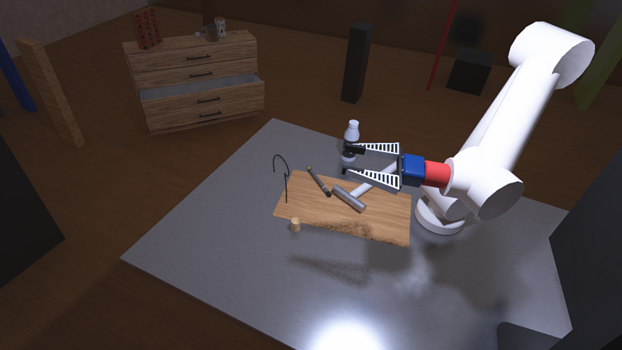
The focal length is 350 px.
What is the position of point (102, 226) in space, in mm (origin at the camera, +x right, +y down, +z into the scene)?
(-1106, 274, 1851)

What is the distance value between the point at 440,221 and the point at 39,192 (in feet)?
7.194

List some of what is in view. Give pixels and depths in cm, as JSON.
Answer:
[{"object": "cylinder", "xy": [295, 224], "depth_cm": 89.2}, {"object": "bottle", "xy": [350, 138], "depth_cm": 108.9}, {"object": "hammer", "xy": [359, 191], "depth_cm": 100.8}, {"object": "marker", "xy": [319, 182], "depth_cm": 104.4}]

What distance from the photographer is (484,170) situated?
0.647 metres

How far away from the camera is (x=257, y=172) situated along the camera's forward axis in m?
1.079

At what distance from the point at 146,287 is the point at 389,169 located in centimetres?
124.7

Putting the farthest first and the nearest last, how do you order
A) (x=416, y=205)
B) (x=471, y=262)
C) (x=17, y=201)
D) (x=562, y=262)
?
(x=17, y=201)
(x=416, y=205)
(x=471, y=262)
(x=562, y=262)

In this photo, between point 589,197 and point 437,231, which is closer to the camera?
point 589,197

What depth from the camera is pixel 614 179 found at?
2.029 feet

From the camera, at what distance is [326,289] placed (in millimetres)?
789

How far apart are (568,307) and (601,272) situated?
0.106 meters

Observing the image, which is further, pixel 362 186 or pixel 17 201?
pixel 17 201

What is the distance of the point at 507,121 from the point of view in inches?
26.42

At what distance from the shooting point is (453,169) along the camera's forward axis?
65.9 cm

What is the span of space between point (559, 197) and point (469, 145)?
6.256 feet

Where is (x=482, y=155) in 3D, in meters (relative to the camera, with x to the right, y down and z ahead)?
(0.331, -0.037, 0.671)

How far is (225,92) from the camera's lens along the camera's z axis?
2.381 m

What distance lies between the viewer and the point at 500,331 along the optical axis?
0.730m
